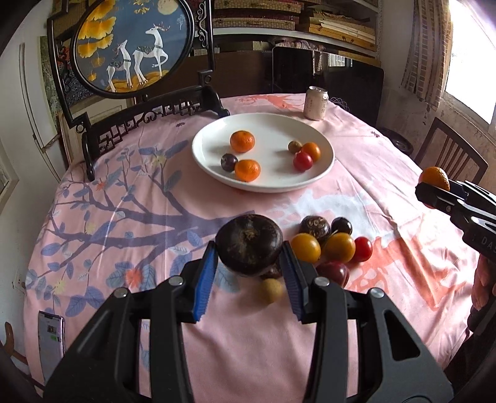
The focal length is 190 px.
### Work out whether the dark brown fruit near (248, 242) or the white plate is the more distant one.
the white plate

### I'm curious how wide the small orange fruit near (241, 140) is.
about 0.044 m

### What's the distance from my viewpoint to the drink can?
about 0.443 m

